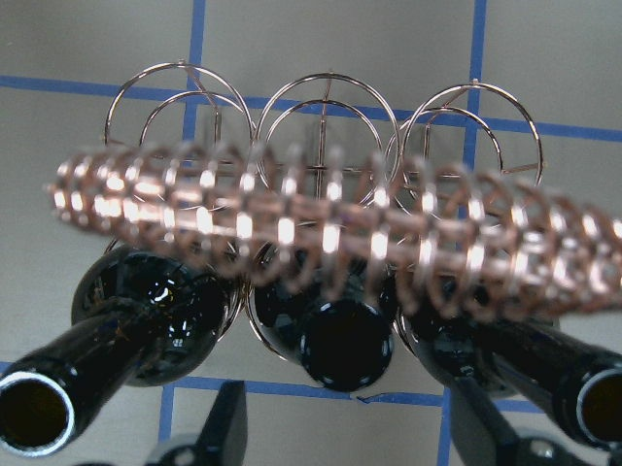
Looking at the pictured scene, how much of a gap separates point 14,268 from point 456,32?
1.375ft

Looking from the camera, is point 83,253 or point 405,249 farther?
point 83,253

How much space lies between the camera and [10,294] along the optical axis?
37.3 centimetres

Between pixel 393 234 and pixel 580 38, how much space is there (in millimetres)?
347

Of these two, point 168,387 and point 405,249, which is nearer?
point 405,249

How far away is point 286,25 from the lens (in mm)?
373

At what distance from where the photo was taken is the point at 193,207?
0.152 m

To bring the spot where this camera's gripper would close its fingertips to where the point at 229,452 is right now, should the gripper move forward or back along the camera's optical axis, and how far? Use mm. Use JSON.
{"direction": "back", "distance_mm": 39}

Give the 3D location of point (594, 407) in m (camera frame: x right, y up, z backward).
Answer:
(0.080, -0.051, -0.128)

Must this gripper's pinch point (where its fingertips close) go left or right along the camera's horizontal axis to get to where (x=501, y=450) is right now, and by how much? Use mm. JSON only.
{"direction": "right", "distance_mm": 35}

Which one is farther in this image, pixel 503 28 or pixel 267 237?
pixel 503 28

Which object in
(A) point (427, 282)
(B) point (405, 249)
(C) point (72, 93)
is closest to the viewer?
(B) point (405, 249)

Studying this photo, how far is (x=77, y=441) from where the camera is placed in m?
0.377

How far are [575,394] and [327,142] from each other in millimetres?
283

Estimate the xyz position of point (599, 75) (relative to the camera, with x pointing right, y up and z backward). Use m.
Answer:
(0.240, 0.132, -0.379)

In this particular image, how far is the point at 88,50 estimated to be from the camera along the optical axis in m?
0.370

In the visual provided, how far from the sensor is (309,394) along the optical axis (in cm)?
38.0

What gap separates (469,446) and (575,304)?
0.184 feet

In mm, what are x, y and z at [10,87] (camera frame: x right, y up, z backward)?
(-254, 118, -369)

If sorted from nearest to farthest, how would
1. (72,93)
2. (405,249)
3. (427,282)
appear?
1. (405,249)
2. (427,282)
3. (72,93)

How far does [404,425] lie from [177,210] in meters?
0.312

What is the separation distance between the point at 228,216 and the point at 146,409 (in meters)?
0.296

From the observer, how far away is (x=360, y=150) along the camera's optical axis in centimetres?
37.7

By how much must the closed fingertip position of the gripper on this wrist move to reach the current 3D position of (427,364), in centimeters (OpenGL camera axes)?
(4.6, -1.0, -7.3)

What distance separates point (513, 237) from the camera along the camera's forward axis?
0.463ft

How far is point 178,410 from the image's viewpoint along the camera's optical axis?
378mm

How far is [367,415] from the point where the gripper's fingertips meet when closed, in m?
0.244
